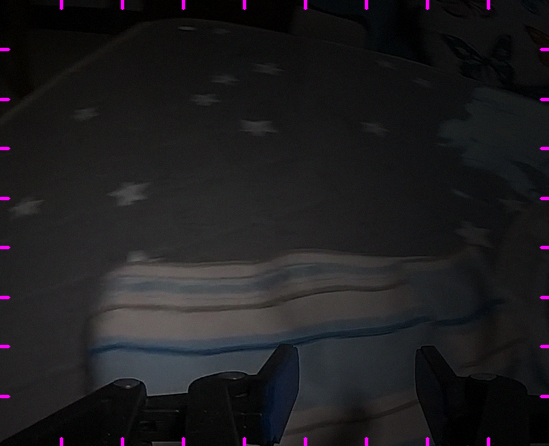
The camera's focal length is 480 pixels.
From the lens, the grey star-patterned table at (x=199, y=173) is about 13 in away.
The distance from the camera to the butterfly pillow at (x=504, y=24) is 48 in.
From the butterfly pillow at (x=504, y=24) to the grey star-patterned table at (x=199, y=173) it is 50 in.
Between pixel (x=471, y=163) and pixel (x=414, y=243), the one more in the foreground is pixel (x=414, y=243).
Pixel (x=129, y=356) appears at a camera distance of 7 in.
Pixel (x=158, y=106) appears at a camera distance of 16 in.
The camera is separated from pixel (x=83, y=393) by 8 in.
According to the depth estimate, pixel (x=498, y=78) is 48 in from the camera.
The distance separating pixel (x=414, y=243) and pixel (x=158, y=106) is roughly 10 in.
